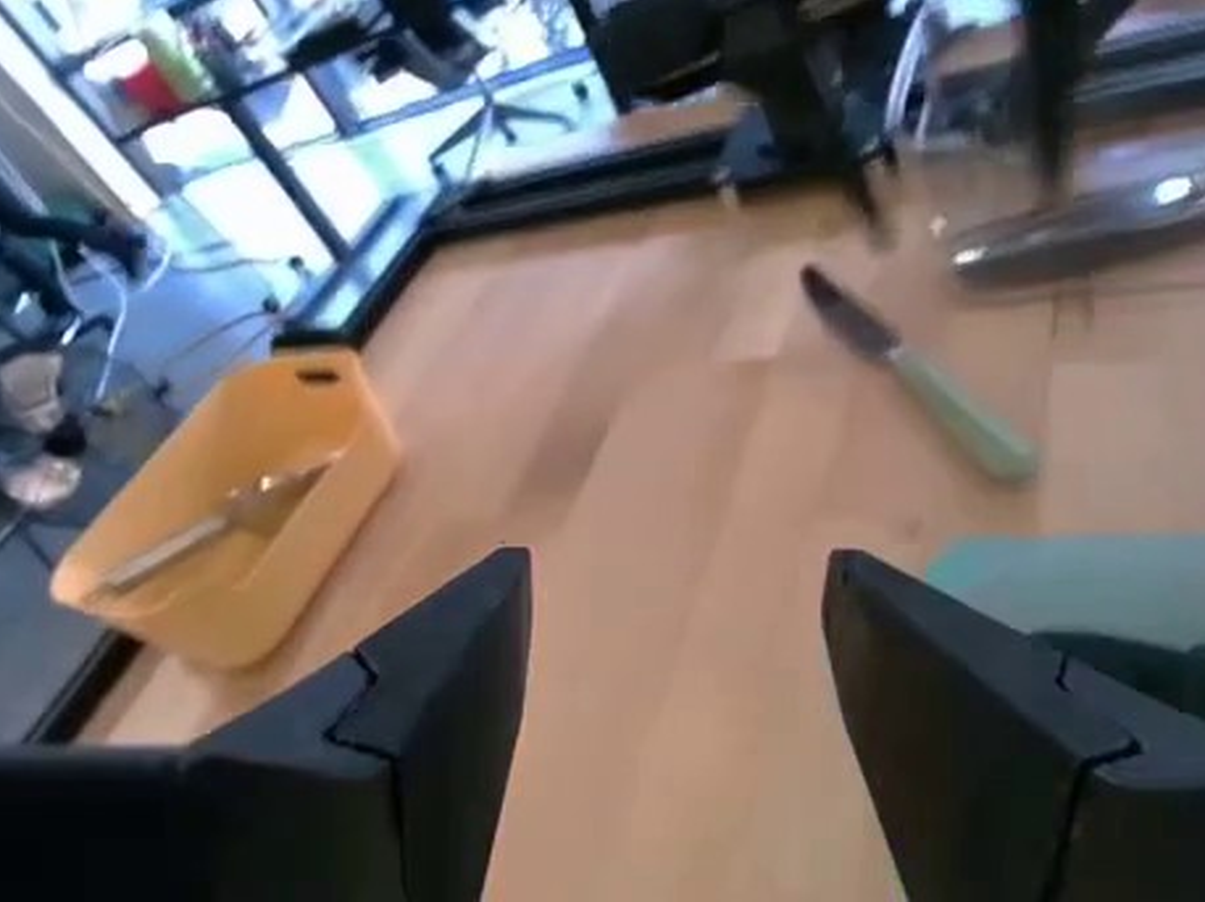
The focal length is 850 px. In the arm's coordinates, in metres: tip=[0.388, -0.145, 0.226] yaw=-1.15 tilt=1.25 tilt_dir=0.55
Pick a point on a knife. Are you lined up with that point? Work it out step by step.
Knife: at (922, 374)
Going straight down, the gripper lands: below the image
Offset right in the image: about 0.083 m
Offset up in the image: about 0.284 m
Image right, in the arm's axes = (cos(yaw), sin(yaw)) = (cos(-1.15), sin(-1.15)) = (0.408, -0.913)
Image up, in the arm's axes = (-sin(yaw), cos(yaw)) = (0.913, 0.408)
Move = offset right * image right + offset up * image up = 0.083 * (0.408, -0.913) + 0.284 * (0.913, 0.408) = (0.293, 0.040) m
New position = tip + move = (0.388, -0.145) + (0.293, 0.040) = (0.681, -0.105) m
Length of the move = sqrt(0.293^2 + 0.040^2) = 0.296 m
Lined up (within 0.02 m)? 0.296 >= 0.02, so no
